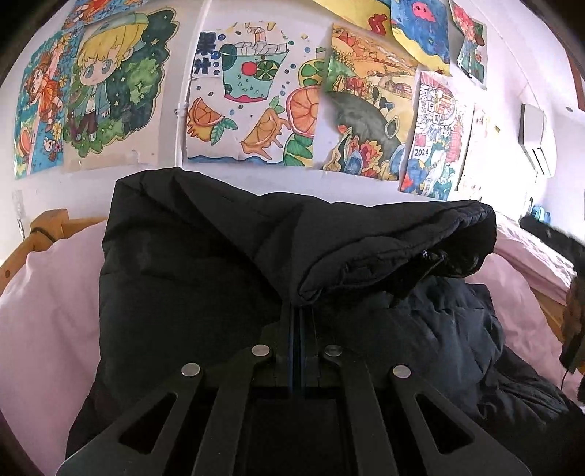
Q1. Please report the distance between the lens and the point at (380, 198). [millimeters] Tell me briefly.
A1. Approximately 563 mm.

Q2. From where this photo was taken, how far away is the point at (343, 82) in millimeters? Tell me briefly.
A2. 378 mm from the camera.

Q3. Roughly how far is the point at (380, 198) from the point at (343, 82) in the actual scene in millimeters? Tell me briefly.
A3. Around 314 mm.

